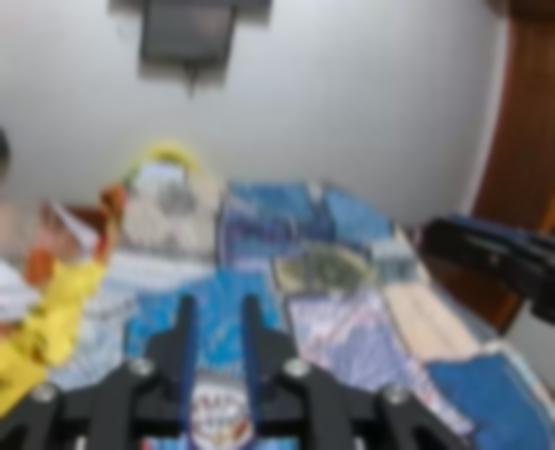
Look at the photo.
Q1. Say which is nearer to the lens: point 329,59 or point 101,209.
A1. Point 101,209

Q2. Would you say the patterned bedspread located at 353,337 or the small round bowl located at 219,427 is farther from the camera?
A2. The patterned bedspread

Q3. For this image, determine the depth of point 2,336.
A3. Around 421 mm

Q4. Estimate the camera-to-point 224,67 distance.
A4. Around 1387 mm

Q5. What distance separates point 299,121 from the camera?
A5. Around 1608 mm

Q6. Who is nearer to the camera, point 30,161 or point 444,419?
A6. Point 444,419

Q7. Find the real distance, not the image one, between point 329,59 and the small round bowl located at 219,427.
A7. Around 1642 mm

